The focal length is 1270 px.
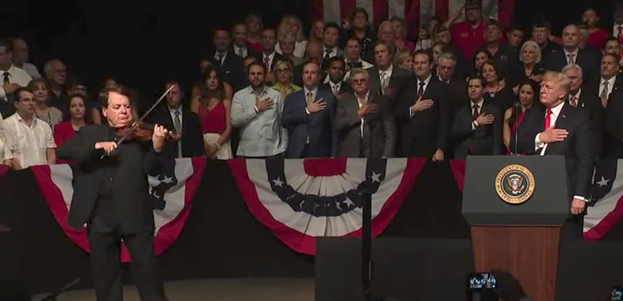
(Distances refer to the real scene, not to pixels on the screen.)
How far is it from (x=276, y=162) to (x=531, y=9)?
5032 mm

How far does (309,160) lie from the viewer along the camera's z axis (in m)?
12.7

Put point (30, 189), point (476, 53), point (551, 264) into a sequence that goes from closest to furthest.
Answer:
point (551, 264) → point (30, 189) → point (476, 53)

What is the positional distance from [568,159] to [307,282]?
137 inches

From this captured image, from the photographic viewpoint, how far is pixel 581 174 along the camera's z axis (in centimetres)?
1027

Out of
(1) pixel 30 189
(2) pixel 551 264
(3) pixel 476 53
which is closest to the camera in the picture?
(2) pixel 551 264

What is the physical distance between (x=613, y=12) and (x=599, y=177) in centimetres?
331

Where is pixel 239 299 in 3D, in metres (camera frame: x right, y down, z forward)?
(-0.67, 1.38, 11.73)

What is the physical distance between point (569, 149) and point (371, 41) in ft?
15.4

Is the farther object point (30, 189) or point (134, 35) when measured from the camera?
point (134, 35)

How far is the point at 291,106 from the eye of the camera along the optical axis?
1315 centimetres

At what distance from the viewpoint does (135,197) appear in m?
9.30

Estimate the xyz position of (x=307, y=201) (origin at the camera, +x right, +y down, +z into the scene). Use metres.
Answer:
(-0.04, 0.51, 12.73)

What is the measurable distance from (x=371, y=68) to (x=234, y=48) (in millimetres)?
1925

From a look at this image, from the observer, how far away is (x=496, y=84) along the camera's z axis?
13312 mm

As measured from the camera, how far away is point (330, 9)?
52.5 feet

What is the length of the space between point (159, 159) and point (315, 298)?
6.24 feet

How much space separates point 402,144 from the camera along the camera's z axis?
13.4 m

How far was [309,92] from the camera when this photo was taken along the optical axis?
518 inches

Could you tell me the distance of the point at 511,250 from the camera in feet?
30.3

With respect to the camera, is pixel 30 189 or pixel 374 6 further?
pixel 374 6

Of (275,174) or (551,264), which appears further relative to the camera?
(275,174)

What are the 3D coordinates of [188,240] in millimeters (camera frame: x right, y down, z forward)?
(-1222, 896, 12648)
